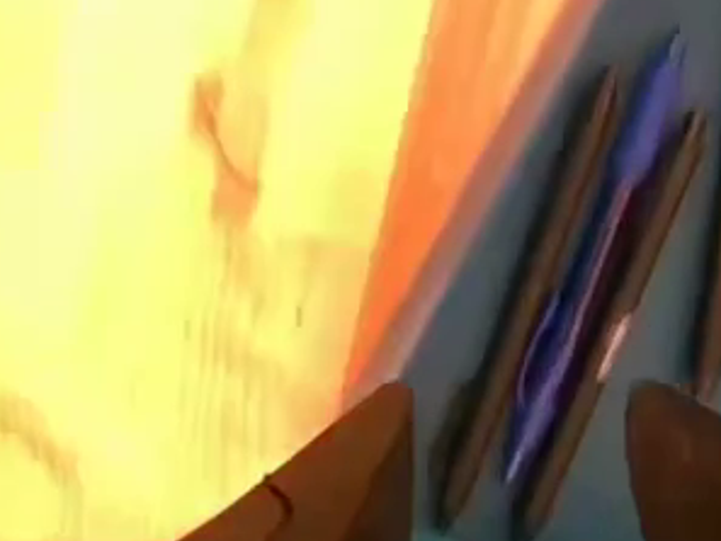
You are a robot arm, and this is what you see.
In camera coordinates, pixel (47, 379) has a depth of 231 millimeters.
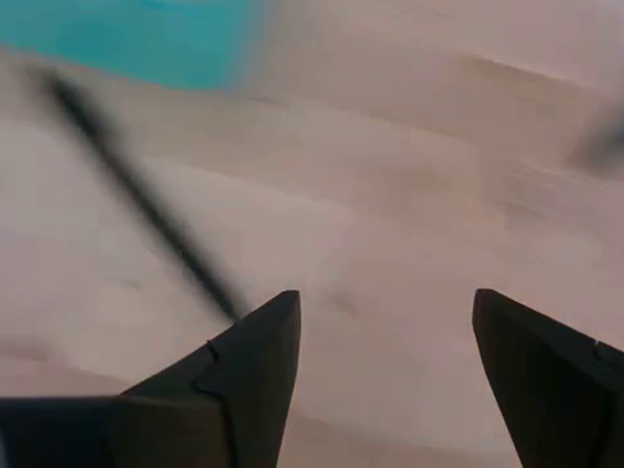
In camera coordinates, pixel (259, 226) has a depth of 189 millimeters.
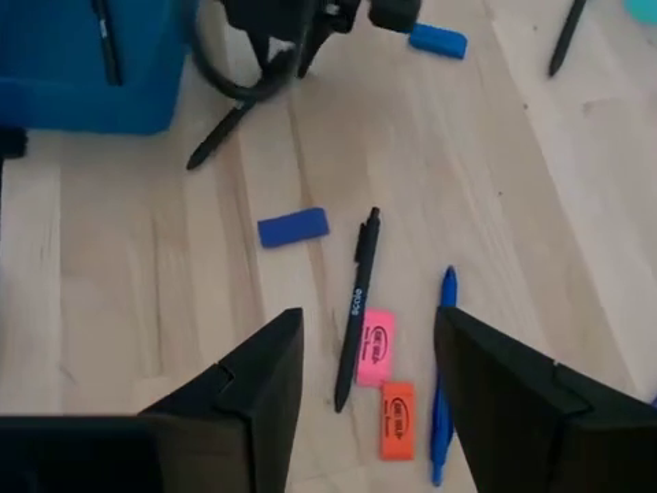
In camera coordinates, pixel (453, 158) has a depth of 349 millimeters.
